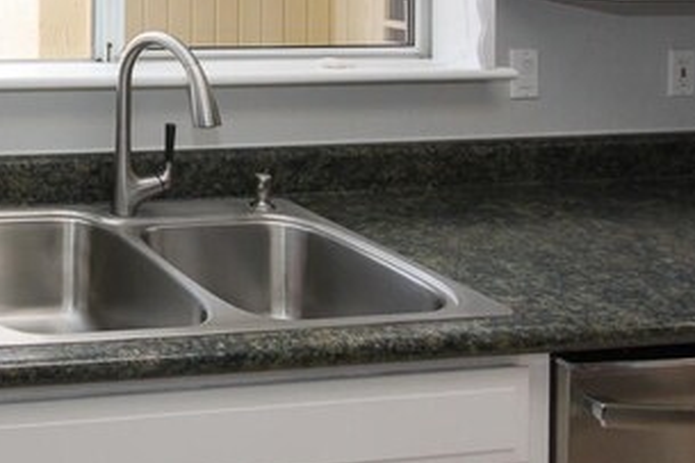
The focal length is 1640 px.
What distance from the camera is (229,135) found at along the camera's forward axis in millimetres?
2817

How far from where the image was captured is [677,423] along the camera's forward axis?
199 cm

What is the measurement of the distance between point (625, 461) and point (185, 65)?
2.80 feet

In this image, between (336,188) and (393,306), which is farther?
(336,188)

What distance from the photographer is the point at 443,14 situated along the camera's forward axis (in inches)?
116

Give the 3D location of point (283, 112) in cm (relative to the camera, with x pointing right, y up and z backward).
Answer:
(-11, 21, -284)

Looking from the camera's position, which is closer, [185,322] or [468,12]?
[185,322]

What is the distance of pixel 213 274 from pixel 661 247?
701mm

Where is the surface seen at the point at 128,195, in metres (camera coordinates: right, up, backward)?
(-0.35, 0.06, -2.59)

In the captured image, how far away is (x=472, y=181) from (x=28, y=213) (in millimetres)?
814

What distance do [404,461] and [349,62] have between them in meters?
1.16

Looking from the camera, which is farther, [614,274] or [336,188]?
[336,188]

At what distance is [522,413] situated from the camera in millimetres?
2004

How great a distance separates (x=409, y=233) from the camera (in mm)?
2538

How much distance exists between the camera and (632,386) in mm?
2005

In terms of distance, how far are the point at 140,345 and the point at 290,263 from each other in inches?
30.5

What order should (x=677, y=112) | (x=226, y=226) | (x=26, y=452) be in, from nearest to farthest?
(x=26, y=452), (x=226, y=226), (x=677, y=112)

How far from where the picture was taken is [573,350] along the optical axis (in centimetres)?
201

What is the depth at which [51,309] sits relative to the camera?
2565 millimetres

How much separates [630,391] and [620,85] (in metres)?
1.16

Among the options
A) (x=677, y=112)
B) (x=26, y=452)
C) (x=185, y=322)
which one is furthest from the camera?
(x=677, y=112)

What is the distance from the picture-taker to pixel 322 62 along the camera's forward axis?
2952mm

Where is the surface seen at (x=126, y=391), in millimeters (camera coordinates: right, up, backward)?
(-250, -180, -1858)
